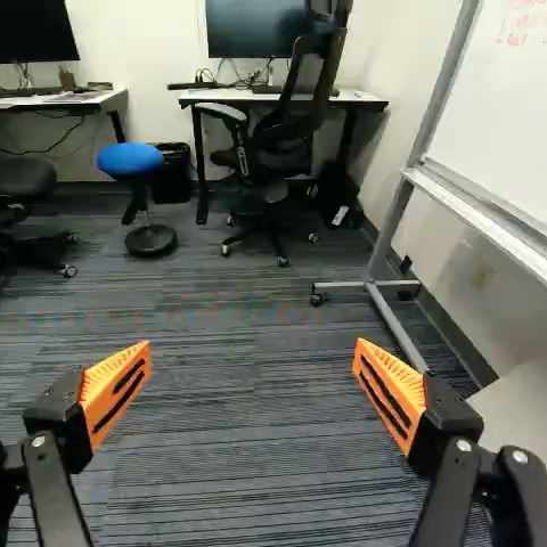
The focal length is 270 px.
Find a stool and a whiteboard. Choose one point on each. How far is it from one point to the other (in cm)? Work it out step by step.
Stool: at (128, 162), depth ≈ 130.9 cm
Whiteboard: at (517, 130), depth ≈ 62.0 cm
Offset in the image plane ≈ 123.0 cm
Depth offset = 130.9 − 62.0 = 68.9 cm
Total distance = √(offset in the image plane² + depth offset²) = √(123.0² + 68.9²) = 141.0 cm
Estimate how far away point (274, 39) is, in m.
1.610
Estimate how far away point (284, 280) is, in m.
1.555
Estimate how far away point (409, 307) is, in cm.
141.0
